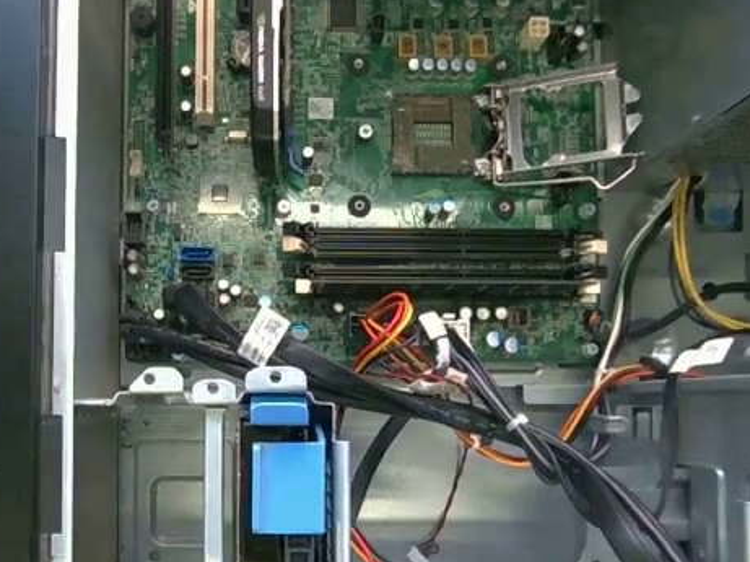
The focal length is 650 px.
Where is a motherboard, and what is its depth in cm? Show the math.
Position in the image: (318, 122)
Edges: (124, 172), (579, 172)
Size in pixels = 579 - 124 = 455 px
Actual size ≈ 23.0 cm
Distance = focal length × actual size / size in pixels = 650 × 23.0 / 455 = 32.9 cm
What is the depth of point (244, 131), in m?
0.33
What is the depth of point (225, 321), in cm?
26.3
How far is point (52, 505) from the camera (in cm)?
17.3
